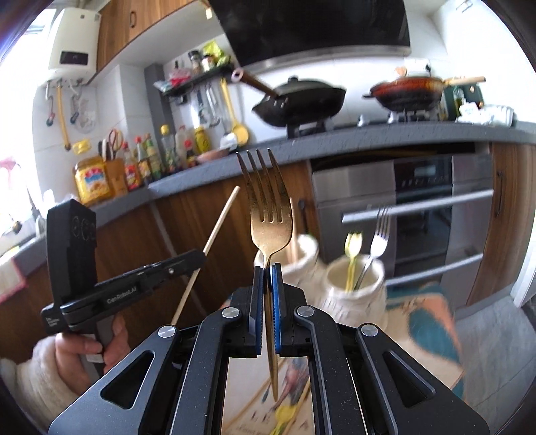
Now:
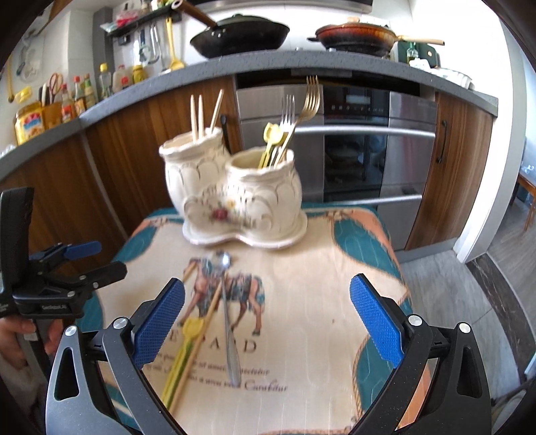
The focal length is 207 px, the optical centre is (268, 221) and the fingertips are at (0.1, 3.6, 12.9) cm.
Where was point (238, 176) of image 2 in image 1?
[336, 297]
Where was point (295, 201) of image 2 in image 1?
[381, 309]
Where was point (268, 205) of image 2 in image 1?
[360, 320]
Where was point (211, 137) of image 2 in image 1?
[309, 258]
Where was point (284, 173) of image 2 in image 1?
[376, 292]
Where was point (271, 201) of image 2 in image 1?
[363, 316]
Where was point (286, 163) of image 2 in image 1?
[378, 283]
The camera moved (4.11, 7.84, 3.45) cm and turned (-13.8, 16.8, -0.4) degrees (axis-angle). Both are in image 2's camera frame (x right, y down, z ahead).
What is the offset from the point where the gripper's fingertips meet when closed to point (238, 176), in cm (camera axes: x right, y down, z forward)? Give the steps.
Same point in image 1: (336, 297)
Lens distortion: too large to triangulate
Depth ≈ 21.2 cm
Right of the camera = (x - centre x) * depth / focal length = (238 - 268) * 21.2 / 207 = -3.1 cm
Down from the camera = (y - centre y) * depth / focal length = (176 - 221) * 21.2 / 207 = -4.6 cm
Offset = (right, down, depth) - fingertips = (-3.1, -4.6, 21.2) - (0.1, 3.6, 12.9) = (-3.2, -8.2, 8.3) cm
Between the fingers? no
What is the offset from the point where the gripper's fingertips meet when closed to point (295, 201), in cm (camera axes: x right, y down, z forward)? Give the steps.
Same point in image 1: (381, 309)
Lens distortion: too large to triangulate
Depth ≈ 23.7 cm
Right of the camera = (x - centre x) * depth / focal length = (295 - 268) * 23.7 / 207 = 3.1 cm
Down from the camera = (y - centre y) * depth / focal length = (201 - 221) * 23.7 / 207 = -2.3 cm
Offset = (right, down, depth) - fingertips = (3.1, -2.3, 23.7) - (0.1, 3.6, 12.9) = (3.0, -5.9, 10.8) cm
Between the fingers? no
